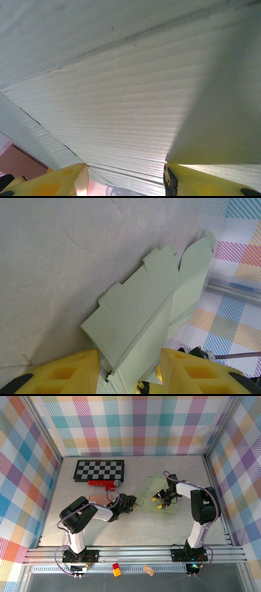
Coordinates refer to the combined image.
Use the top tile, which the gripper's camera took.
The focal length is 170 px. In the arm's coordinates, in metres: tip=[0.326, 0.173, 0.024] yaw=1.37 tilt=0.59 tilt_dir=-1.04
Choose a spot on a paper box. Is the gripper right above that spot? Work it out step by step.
Paper box: at (129, 98)
Where the gripper would land: (136, 150)
Error right in the image ~ -0.005 m
Error up in the image ~ 0.043 m
Image right, in the arm's axes = (cos(yaw), sin(yaw)) = (cos(1.37), sin(1.37)) = (0.199, 0.980)
Image up, in the arm's axes = (-sin(yaw), cos(yaw)) = (-0.980, 0.199)
Move = error right * image right + error up * image up = -0.005 * (0.199, 0.980) + 0.043 * (-0.980, 0.199) = (-0.043, 0.004) m
Goal = tip + move = (0.326, 0.173) + (-0.043, 0.004) = (0.283, 0.177) m
Distance to move = sqrt((-0.043)**2 + 0.004**2) = 0.043 m
Lined up (within 0.02 m)? 0.043 >= 0.02, so no
